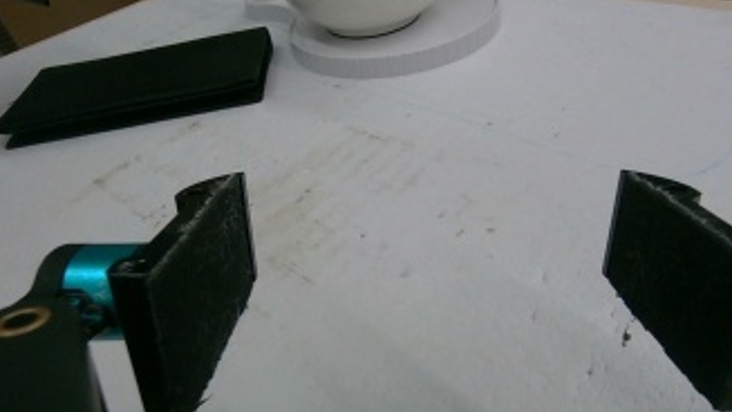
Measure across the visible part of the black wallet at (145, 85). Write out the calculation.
Actual span ~ 19.0 cm
Edge pixels: (5, 112), (266, 63)
Apparent span = sqrt((266 - 5)**2 + (112 - 63)**2) = 266 px
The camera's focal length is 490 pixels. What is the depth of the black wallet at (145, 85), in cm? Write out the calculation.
Depth = focal length * actual span / apparent span = 490 * 19.0 / 266 = 35.0 cm
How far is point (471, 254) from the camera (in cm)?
20.8
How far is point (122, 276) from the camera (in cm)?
7.0
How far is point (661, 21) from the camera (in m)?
0.338
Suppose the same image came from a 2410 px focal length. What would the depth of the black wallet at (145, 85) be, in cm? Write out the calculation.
Depth = focal length * actual span / apparent span = 2410 * 19.0 / 266 = 172.1 cm
